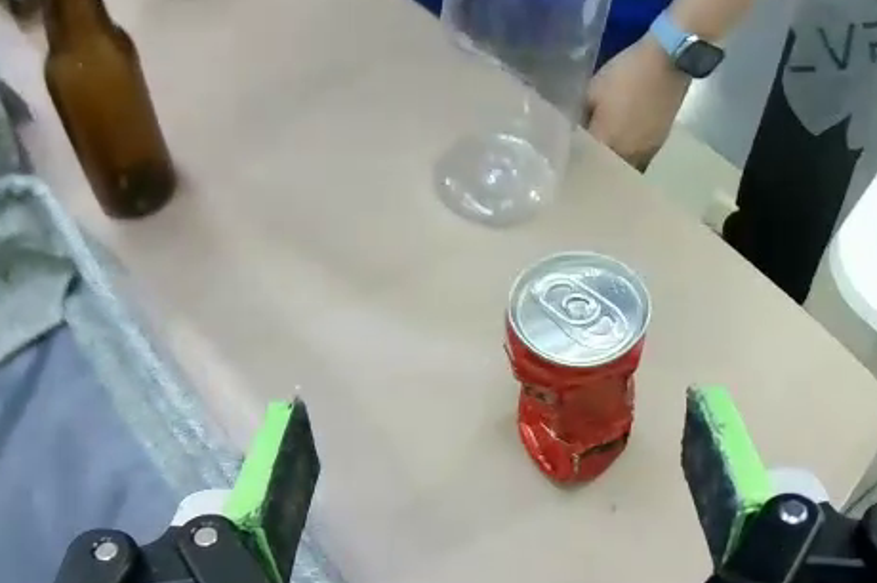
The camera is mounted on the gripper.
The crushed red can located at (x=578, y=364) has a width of 4.6 centimetres.
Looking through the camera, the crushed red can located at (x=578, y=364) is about 22.8 centimetres away.
